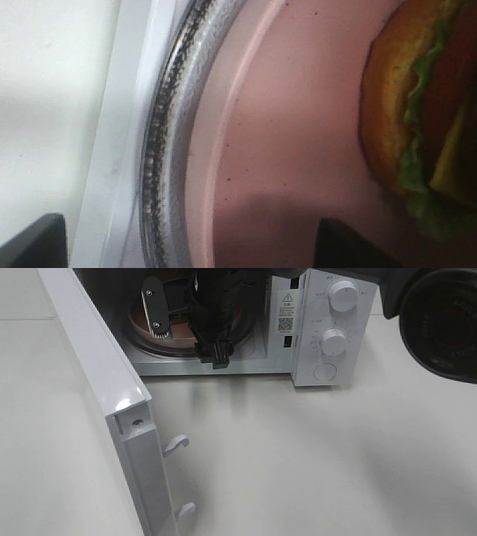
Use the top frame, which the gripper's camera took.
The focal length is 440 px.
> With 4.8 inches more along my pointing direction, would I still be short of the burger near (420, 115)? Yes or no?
No
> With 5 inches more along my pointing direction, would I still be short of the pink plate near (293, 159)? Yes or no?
No
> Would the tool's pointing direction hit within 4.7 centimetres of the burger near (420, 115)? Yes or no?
No
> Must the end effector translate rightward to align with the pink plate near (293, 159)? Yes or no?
Yes
